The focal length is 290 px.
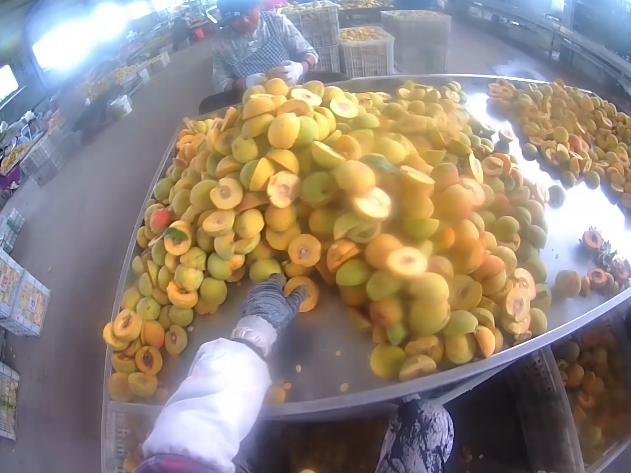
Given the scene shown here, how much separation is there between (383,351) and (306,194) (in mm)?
292

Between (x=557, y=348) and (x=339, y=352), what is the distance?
0.617 meters

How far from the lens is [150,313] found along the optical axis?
0.525 meters

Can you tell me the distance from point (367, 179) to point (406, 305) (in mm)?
213

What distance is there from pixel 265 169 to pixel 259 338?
275mm

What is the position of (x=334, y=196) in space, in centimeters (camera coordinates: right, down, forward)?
(3.3, -6.9, 48.8)

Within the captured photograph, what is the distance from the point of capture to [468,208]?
18.80 inches

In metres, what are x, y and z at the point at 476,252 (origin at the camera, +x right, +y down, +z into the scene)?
(0.265, 0.023, 0.419)

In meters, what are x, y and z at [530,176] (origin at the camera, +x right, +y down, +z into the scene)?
(0.658, -0.200, 0.694)

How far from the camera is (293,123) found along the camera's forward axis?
45.9 centimetres

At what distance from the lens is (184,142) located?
86.5 cm

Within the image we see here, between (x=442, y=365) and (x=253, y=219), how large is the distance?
1.354ft

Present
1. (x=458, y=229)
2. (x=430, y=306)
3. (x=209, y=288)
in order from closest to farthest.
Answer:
(x=430, y=306), (x=458, y=229), (x=209, y=288)

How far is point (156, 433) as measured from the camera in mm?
199

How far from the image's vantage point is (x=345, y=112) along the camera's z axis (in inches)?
21.39

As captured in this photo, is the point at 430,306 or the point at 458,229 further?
the point at 458,229

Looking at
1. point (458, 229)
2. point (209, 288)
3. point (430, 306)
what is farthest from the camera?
point (209, 288)

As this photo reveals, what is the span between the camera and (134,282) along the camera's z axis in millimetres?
606

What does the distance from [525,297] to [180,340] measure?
68.5cm

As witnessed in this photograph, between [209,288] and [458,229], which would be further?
[209,288]

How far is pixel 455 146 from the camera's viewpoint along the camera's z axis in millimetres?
603

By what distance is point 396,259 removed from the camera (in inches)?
16.81
